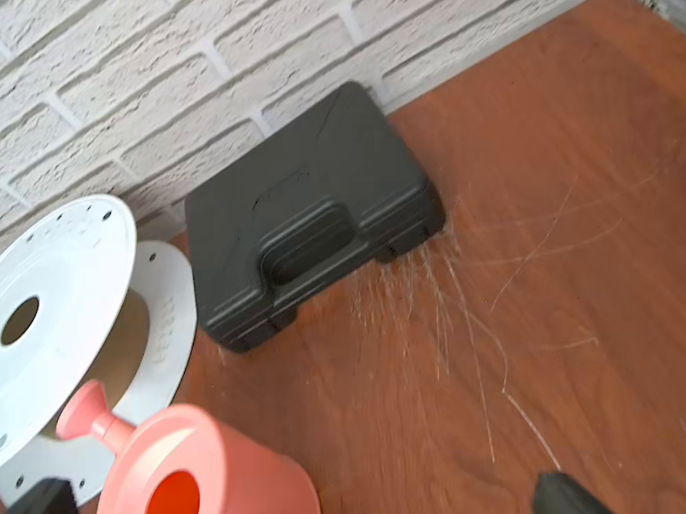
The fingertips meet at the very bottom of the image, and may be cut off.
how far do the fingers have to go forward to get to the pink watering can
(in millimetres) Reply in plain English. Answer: The forward distance from the fingertips along the gripper's axis to the pink watering can is 108 mm.
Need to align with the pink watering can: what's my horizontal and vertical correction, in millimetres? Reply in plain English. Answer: The gripper is lined up with the pink watering can once it moves 55 mm left and 159 mm down.
